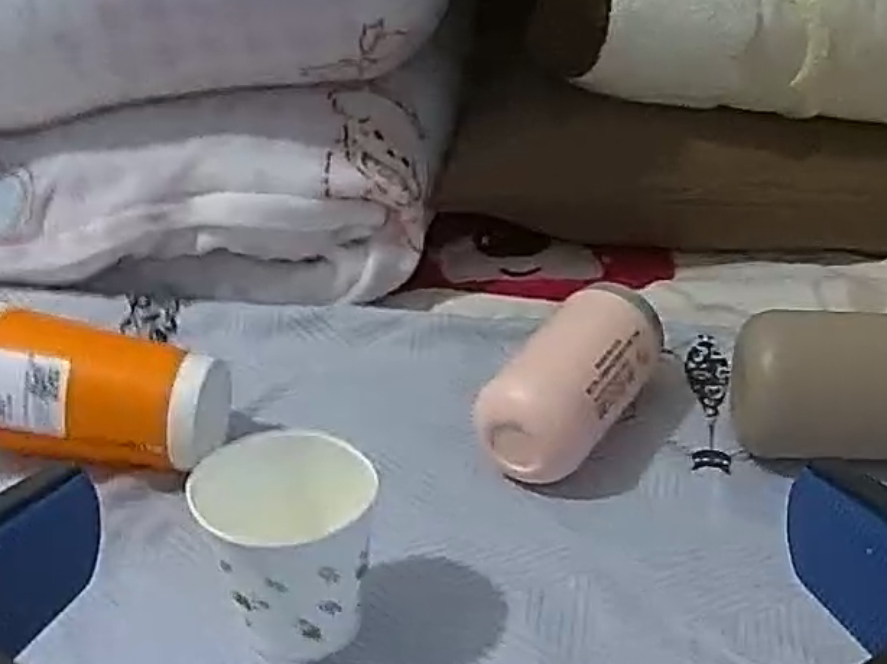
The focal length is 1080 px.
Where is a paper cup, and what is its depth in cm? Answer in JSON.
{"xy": [285, 560], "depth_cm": 38.2}
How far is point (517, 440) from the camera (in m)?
0.502
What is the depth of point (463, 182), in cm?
72.1
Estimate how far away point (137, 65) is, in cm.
60.6
